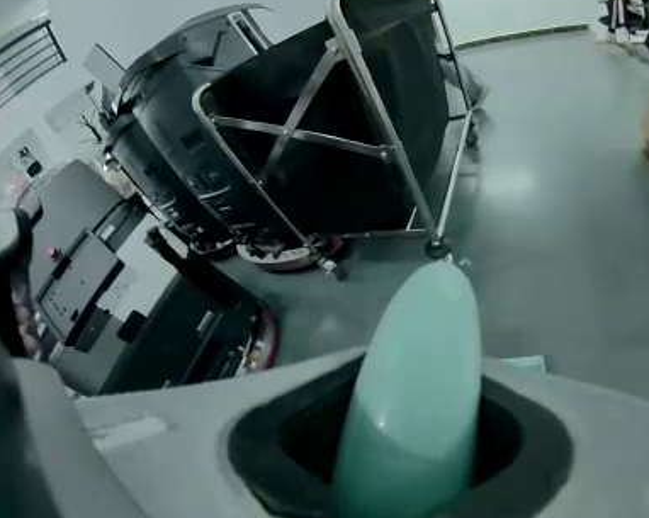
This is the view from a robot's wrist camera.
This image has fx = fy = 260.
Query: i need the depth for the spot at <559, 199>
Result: About 655 mm.
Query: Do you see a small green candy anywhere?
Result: No.
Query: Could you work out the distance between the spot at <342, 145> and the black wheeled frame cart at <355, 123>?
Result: About 62 mm.
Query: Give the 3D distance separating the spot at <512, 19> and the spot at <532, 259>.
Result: About 3578 mm.
